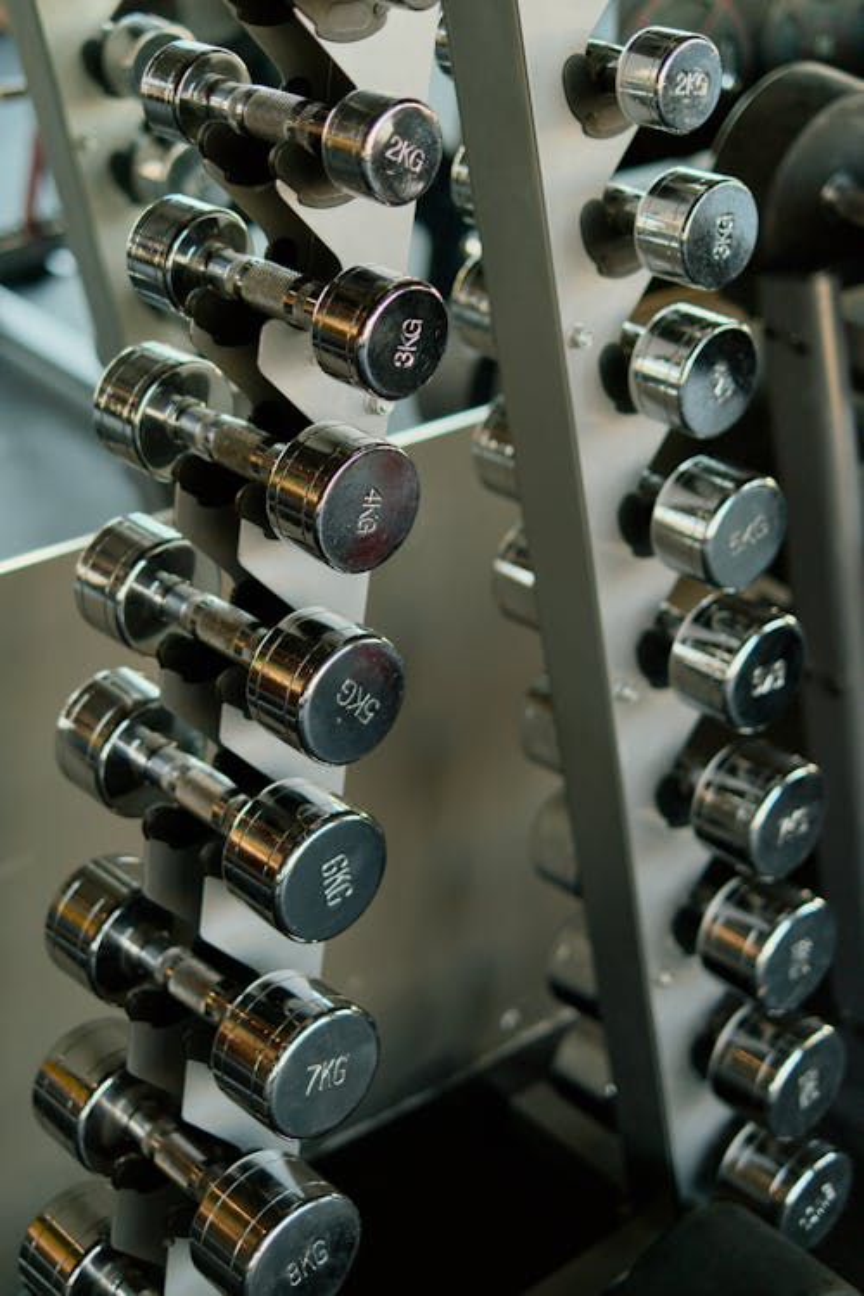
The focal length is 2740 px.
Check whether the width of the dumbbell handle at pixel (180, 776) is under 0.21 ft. Yep.
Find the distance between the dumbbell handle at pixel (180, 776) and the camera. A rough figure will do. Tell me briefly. Depth: 5 ft.
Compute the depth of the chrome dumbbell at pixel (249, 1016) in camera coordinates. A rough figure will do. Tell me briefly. Maybe 5 ft.
